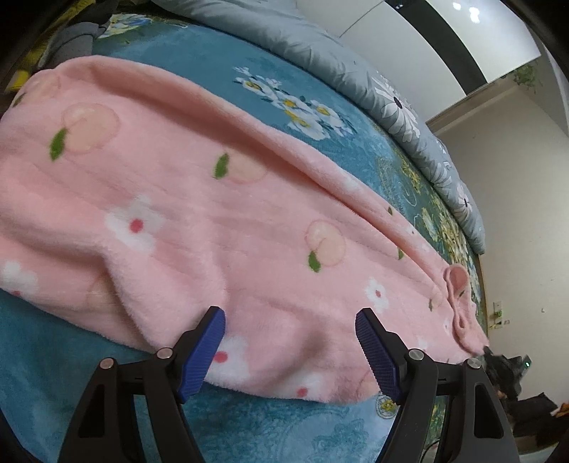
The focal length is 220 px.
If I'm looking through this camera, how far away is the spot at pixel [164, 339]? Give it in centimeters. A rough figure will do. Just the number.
9
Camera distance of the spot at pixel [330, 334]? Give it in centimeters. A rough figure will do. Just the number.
14
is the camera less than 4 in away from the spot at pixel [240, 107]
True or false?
false
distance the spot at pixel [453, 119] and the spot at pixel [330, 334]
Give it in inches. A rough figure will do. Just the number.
151
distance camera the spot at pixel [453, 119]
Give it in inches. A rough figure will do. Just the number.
85
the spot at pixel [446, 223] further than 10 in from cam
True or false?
true
